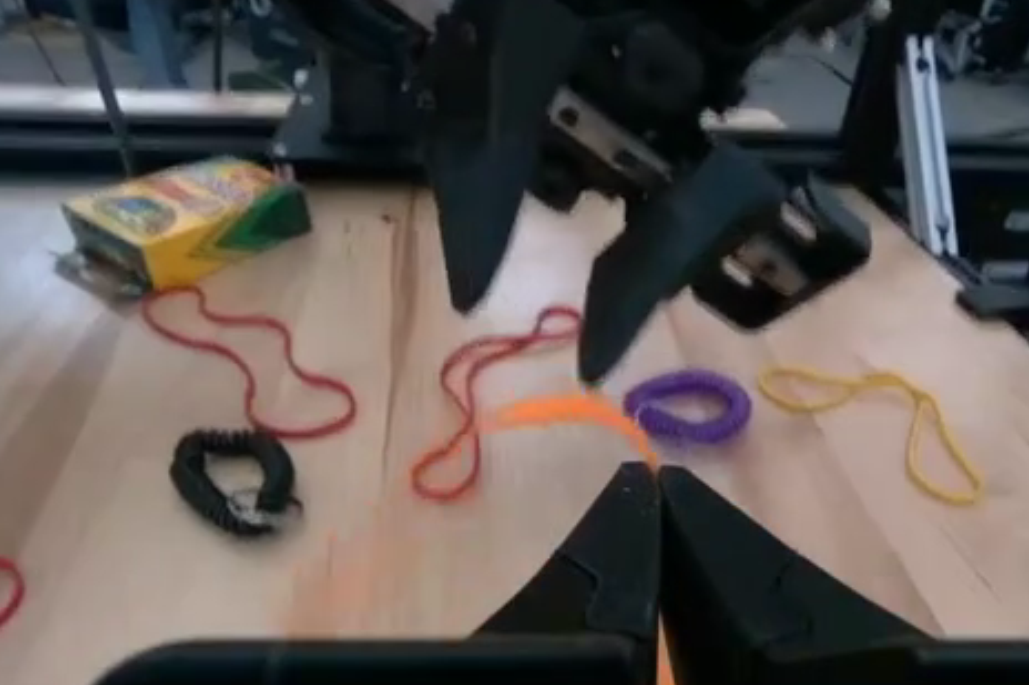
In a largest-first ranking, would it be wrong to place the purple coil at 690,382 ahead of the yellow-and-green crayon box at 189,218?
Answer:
yes
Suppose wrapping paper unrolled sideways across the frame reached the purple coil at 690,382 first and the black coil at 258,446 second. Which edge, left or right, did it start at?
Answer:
right
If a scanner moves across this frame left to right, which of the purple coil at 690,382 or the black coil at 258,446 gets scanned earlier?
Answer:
the black coil
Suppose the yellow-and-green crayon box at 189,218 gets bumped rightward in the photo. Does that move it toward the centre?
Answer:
yes
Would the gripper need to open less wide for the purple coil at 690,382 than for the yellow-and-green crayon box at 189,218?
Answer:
yes
